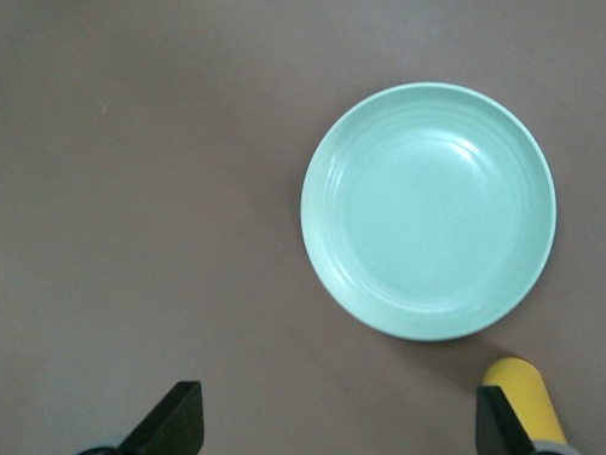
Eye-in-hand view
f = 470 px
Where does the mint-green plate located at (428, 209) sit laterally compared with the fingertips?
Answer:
right by 5.7 centimetres
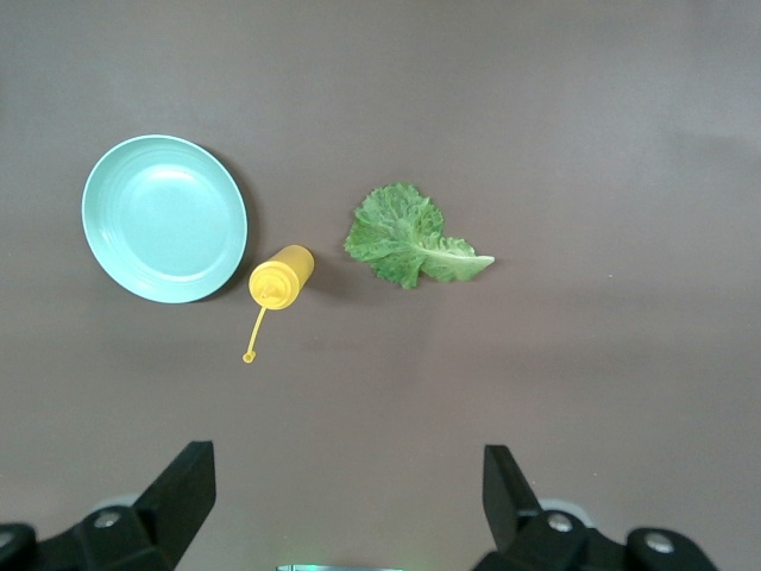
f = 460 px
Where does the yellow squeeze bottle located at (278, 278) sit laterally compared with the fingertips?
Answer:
left by 8.4 centimetres
